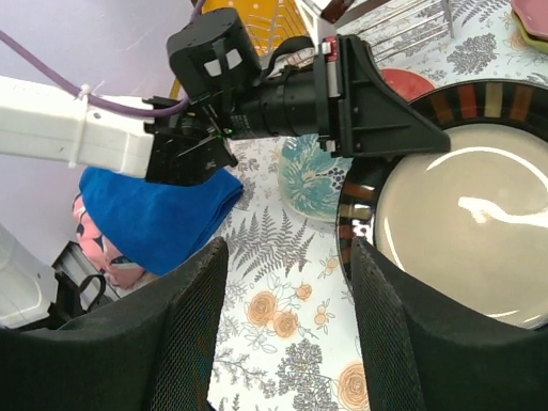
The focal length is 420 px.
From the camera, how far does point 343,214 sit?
0.36 meters

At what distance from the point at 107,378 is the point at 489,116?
0.33 m

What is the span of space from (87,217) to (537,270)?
623mm

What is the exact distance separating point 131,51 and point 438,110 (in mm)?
662

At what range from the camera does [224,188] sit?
1.936 feet

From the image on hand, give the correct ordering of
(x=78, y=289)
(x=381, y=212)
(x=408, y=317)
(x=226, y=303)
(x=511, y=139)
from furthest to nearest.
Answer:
(x=78, y=289)
(x=226, y=303)
(x=381, y=212)
(x=511, y=139)
(x=408, y=317)

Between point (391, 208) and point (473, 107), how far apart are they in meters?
0.10

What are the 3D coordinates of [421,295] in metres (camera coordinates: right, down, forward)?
(0.032, 0.020, 0.091)

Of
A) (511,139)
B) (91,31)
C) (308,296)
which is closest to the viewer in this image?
(511,139)

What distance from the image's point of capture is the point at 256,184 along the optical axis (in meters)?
0.60

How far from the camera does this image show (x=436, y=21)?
541 mm

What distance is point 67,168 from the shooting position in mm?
799

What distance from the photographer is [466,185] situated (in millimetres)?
324

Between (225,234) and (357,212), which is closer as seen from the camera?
(357,212)

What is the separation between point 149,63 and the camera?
830 mm

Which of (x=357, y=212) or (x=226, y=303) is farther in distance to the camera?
(x=226, y=303)

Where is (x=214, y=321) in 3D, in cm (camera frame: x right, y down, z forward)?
(-1.7, 3.3, 12.3)

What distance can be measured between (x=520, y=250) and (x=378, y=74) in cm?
17.6

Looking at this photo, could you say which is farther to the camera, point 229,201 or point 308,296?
point 229,201

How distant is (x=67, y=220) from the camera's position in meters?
0.83

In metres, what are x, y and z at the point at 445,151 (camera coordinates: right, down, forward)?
(0.139, -0.044, 0.330)

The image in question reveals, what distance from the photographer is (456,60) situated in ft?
1.60
